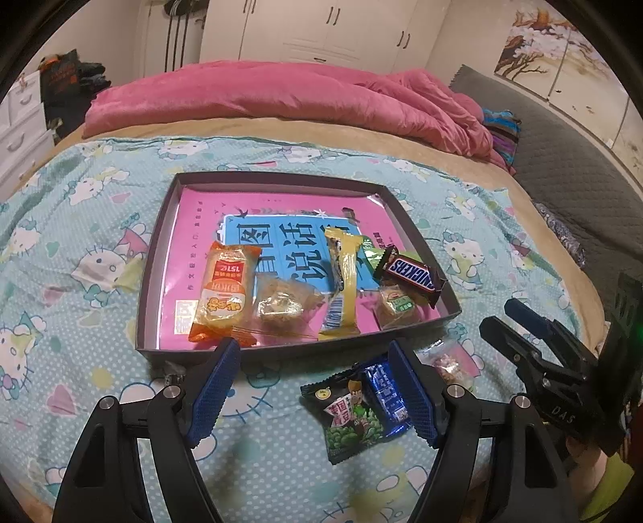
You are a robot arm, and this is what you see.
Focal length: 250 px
real distance the long yellow bar near (342,278) to the point at (283,334) (m): 0.069
the Snickers depth estimate (m): 0.226
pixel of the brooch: No brooch visible
pixel of the dark tray: (161,250)
